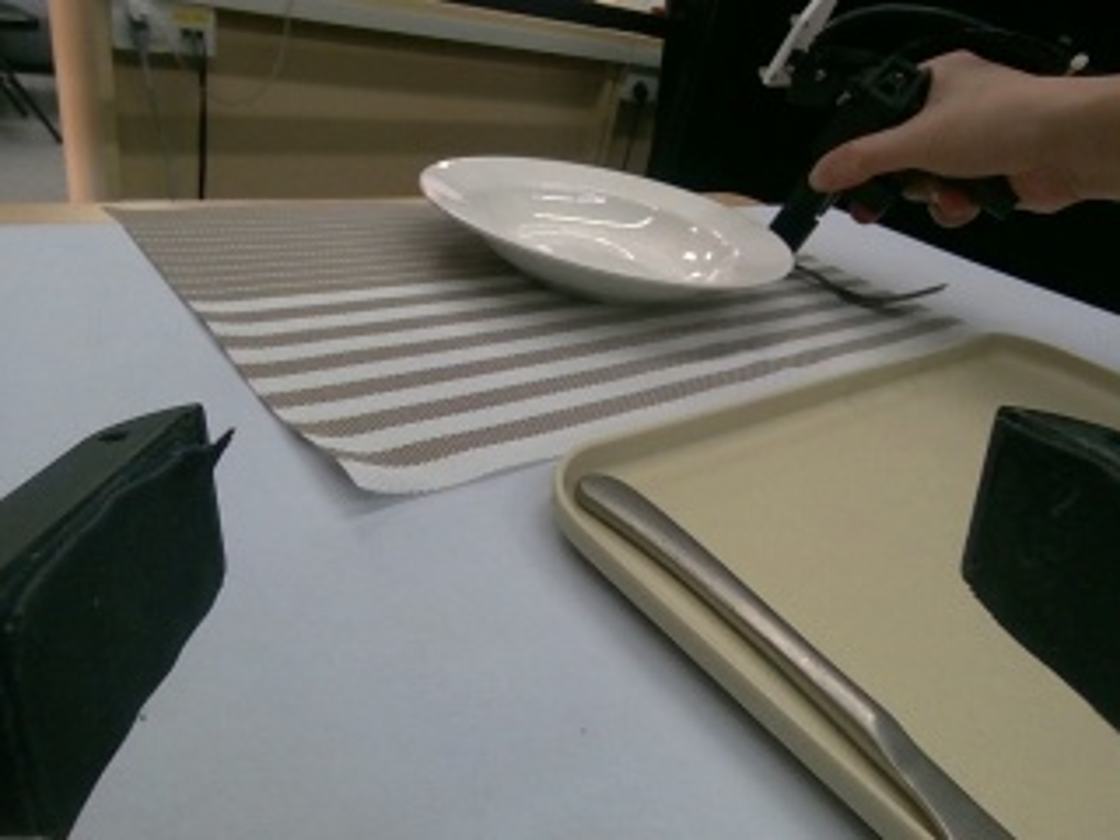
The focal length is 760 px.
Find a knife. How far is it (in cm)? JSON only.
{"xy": [617, 502], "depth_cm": 23.6}
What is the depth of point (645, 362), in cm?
35.1
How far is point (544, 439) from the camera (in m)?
0.28
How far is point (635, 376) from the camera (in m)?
0.34
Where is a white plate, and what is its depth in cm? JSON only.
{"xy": [610, 236], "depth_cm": 49.0}
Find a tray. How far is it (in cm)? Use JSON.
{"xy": [817, 481], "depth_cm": 28.2}
